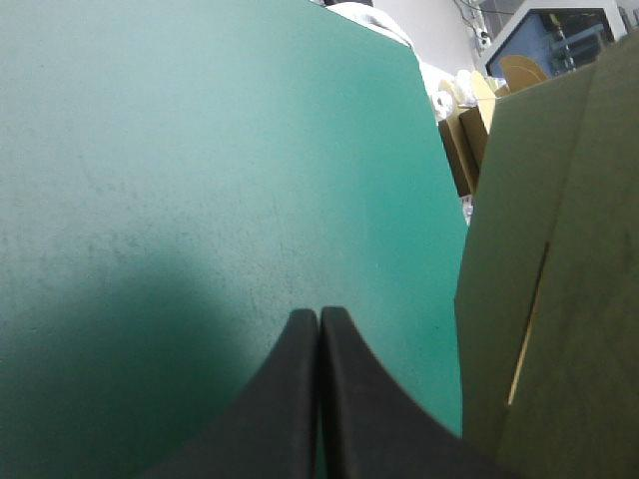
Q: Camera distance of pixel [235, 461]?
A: 0.061 metres
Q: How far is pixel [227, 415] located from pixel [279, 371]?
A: 0.015 metres
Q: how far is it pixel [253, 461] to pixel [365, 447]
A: 0.015 metres
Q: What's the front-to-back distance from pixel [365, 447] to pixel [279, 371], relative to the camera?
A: 0.022 metres
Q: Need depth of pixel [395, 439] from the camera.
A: 0.067 metres
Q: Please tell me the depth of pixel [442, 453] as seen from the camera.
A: 0.063 metres
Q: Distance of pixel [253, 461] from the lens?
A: 0.061 metres
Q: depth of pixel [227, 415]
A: 0.073 metres
